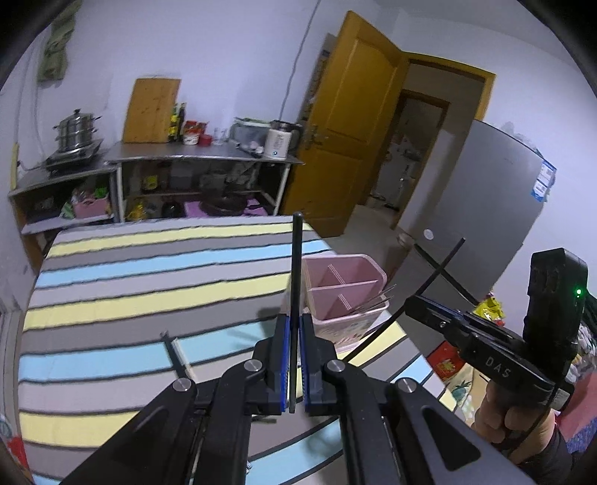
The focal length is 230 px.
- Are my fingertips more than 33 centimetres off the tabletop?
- no
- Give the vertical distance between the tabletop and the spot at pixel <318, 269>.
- around 11.4 centimetres
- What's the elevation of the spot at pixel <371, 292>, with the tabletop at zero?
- around 10.0 centimetres
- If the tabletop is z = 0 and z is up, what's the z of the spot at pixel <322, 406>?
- around 25.2 centimetres
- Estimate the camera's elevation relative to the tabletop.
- around 32.6 centimetres
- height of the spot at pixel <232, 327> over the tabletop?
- around 0.0 centimetres
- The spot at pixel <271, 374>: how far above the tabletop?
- around 24.6 centimetres
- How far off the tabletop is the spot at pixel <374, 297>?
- around 9.7 centimetres
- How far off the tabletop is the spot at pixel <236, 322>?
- around 0.0 centimetres
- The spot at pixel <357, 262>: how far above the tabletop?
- around 12.5 centimetres
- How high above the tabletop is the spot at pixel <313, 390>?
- around 25.2 centimetres
